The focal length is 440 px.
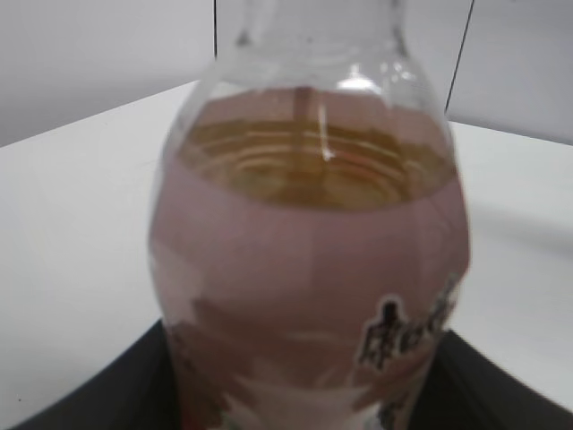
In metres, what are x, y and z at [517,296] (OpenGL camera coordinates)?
(0.160, -0.066, -0.307)

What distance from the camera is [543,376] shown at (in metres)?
0.25

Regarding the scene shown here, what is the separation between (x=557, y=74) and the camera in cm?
53.3

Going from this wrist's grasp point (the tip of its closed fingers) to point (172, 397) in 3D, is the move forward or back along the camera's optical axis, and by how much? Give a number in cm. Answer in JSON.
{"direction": "back", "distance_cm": 4.3}

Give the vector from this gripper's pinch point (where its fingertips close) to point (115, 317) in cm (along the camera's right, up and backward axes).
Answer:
(-10.6, -3.5, -14.6)

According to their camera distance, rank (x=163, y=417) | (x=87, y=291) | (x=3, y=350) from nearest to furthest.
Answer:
1. (x=163, y=417)
2. (x=3, y=350)
3. (x=87, y=291)

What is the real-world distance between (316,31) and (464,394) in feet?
1.86

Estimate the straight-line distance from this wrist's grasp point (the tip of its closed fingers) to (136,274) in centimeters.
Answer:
21.0

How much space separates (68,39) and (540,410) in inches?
24.11

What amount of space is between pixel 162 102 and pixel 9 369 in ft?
1.47

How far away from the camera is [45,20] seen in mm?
515

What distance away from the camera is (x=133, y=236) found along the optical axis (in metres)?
0.34

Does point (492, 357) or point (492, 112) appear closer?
point (492, 357)

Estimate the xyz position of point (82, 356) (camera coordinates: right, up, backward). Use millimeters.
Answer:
(-109, -84, -238)

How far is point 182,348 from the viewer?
9.0 centimetres

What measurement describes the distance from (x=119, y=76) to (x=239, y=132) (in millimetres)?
331

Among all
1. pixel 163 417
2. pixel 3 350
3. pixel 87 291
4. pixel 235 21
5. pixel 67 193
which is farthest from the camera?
pixel 235 21

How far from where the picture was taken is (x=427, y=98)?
59.5 centimetres

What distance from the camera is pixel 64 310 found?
0.27 meters

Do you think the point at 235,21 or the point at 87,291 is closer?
the point at 87,291

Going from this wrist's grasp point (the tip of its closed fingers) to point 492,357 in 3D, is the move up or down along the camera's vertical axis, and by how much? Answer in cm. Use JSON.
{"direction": "down", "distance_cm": 5.6}

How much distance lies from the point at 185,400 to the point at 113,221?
0.978 ft

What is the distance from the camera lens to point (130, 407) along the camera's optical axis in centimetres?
7.1

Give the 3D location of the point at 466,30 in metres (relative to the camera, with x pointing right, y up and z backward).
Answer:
(0.224, 0.211, -0.554)

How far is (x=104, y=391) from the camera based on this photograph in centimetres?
7.6

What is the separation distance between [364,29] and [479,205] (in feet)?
0.97

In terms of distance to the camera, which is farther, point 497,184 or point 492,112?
point 492,112
